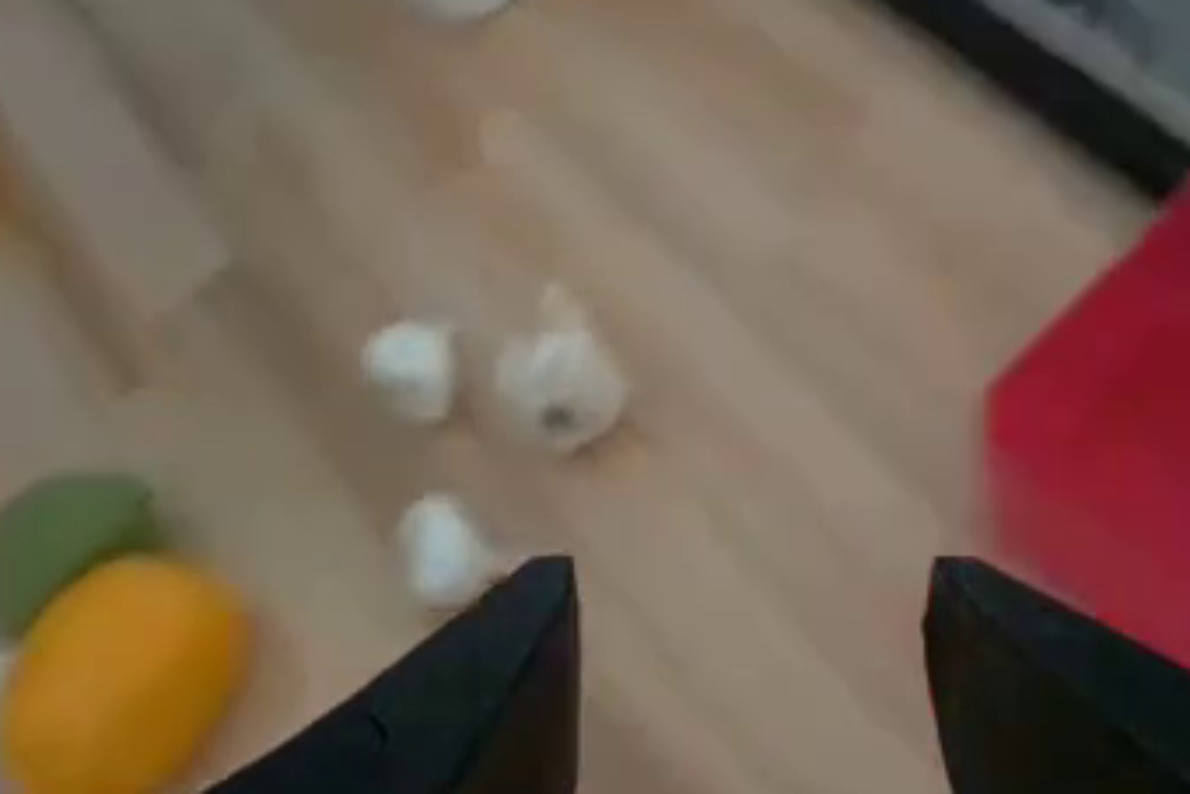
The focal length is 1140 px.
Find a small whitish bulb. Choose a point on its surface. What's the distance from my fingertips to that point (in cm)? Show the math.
Where the fingertips would meet: pixel (769, 603), depth ≈ 10.9 cm
Small whitish bulb: pixel (411, 369), depth ≈ 37.6 cm
Ahead = object depth − fingertip depth = 37.6 − 10.9 = 26.7 cm
Right of the fingertips ≈ -9.2 cm
Down from the fingertips ≈ -3.2 cm
Total distance = √(ahead² + right² + down²) = √(26.7² + (-9.2)² + (-3.2)²) = 28.4 cm
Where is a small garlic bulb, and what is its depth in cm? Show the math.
Position in the image: (558, 383)
Opposite edges: (502, 406), (600, 346)
Size in pixels = √((600 − 502)² + (406 − 346)²) = 115 px
Real size ≈ 3.6 cm
Depth = focal length × real size / size in pixels = 1140 × 3.6 / 115 = 35.7 cm
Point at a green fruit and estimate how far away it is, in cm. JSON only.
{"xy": [75, 522], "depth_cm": 35.3}
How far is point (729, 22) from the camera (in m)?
0.454
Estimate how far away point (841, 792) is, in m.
0.322
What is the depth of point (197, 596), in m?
0.336
